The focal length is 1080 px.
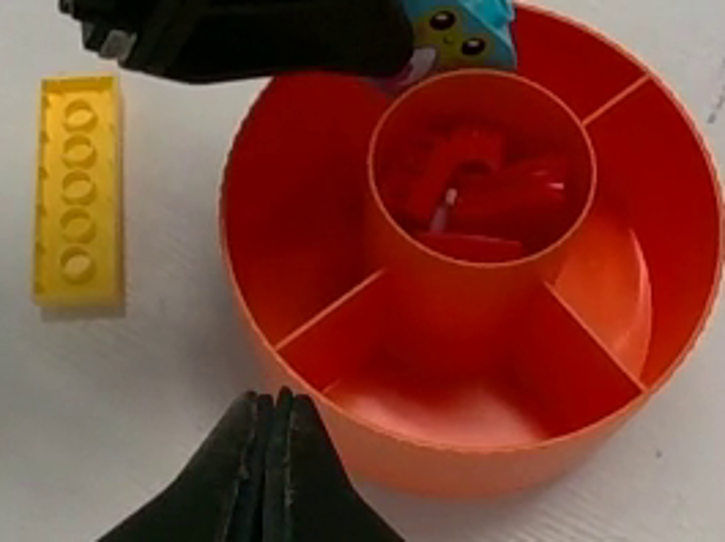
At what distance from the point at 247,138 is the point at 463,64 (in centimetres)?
7.0

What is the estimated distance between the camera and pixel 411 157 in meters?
0.318

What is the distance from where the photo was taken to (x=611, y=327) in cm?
37.5

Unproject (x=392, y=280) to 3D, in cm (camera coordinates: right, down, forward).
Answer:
(0.8, 0.3, 31.0)

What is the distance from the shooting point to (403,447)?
0.295 m

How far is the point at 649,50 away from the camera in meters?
0.453

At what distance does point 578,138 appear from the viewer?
30.0 cm

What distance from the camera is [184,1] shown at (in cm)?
23.4

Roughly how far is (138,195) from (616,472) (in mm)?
209

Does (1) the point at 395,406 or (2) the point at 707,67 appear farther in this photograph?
(2) the point at 707,67

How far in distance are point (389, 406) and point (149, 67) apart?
0.540 ft

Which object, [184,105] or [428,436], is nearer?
[428,436]

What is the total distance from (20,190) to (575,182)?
0.228m

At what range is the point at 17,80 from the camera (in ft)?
1.446

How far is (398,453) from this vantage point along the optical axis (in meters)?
0.303

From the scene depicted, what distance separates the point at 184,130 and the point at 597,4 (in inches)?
7.20

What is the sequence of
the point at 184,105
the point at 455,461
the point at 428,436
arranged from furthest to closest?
the point at 184,105
the point at 428,436
the point at 455,461

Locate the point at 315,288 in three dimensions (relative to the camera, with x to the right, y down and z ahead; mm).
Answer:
(-15, 6, 350)

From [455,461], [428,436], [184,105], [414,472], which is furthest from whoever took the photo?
[184,105]

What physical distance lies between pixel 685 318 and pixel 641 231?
6.1 centimetres

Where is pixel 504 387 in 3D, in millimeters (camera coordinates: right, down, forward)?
(48, 40, 369)

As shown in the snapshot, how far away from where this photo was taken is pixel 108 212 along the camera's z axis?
16.12 inches
